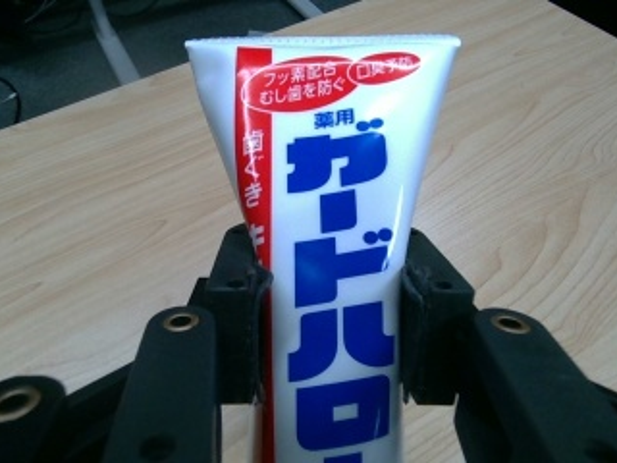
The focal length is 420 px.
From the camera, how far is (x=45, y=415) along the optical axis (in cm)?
5.2

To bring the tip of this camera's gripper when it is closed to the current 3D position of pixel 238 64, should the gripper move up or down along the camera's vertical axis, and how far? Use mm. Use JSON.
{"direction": "up", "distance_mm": 39}

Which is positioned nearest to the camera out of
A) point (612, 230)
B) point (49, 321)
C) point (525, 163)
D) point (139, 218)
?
point (49, 321)

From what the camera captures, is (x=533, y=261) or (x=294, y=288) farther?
(x=533, y=261)

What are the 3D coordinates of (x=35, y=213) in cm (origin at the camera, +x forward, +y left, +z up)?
(31.5, 21.6, 1.4)

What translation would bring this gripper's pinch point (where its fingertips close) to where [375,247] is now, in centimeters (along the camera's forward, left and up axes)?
(-2.9, -1.1, 0.4)

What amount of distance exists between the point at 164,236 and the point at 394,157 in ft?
0.863

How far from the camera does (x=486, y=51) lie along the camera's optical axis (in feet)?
1.517

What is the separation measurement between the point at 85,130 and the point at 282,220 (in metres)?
0.357

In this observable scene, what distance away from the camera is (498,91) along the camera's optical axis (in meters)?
0.426

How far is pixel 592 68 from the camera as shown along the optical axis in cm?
45.5

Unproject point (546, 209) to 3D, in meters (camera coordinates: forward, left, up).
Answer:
(0.348, -0.190, 0.018)

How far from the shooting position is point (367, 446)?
87 mm

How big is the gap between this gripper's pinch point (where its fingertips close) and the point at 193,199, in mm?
240

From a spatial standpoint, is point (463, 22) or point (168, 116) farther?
point (463, 22)

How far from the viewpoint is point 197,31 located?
5.064 ft

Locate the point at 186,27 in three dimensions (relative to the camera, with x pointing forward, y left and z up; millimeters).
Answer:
(1549, 465, 770)

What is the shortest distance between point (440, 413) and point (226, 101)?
0.799 feet

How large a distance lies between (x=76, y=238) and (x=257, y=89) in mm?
284

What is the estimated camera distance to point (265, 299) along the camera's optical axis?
8.3cm

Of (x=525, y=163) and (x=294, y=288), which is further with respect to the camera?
(x=525, y=163)

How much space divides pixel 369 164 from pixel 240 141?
2.5cm

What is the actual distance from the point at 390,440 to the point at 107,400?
58mm

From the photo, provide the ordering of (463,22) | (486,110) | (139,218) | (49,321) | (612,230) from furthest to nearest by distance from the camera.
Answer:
(463,22) > (486,110) > (612,230) > (139,218) > (49,321)

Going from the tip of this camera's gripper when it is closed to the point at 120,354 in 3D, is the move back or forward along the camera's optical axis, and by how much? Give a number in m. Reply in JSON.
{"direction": "forward", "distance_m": 0.148}

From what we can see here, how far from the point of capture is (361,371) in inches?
3.38

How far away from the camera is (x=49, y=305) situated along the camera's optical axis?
276 mm
